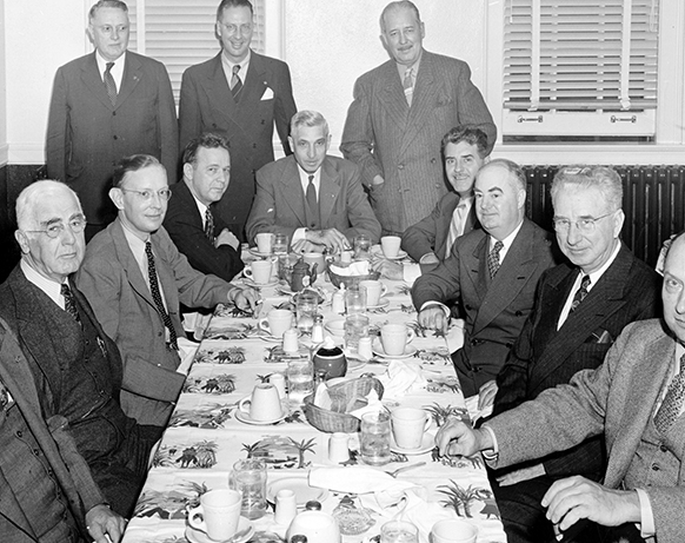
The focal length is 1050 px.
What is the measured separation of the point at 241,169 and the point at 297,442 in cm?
408

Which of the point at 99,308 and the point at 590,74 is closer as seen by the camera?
the point at 99,308

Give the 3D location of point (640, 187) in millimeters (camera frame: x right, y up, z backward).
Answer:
(2098, 588, -7450)

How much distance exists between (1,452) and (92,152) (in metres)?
4.24

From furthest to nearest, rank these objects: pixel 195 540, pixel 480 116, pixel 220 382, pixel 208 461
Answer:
pixel 480 116
pixel 220 382
pixel 208 461
pixel 195 540

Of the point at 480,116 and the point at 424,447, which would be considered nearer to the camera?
the point at 424,447

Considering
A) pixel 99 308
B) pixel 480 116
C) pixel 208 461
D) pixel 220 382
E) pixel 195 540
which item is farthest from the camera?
pixel 480 116

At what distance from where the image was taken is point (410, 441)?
2.84 m

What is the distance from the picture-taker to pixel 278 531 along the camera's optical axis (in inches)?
93.3

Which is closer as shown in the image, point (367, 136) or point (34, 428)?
point (34, 428)

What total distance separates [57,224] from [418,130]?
11.6ft

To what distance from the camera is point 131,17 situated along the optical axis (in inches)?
292

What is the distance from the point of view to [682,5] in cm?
740

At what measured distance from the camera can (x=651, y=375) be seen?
2769mm

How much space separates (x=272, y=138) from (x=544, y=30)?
6.88 feet

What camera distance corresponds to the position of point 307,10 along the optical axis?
740 centimetres

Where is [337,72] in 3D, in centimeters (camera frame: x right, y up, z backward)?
(-4, 142, -748)

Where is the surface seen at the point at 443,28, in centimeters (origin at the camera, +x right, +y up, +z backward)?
(71, 171, -743)

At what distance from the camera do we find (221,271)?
17.2ft

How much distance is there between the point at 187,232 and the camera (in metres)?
5.27

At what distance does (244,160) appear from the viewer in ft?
22.2

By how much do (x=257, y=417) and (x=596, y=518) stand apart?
1.04 meters

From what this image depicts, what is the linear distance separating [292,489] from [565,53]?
18.3 ft
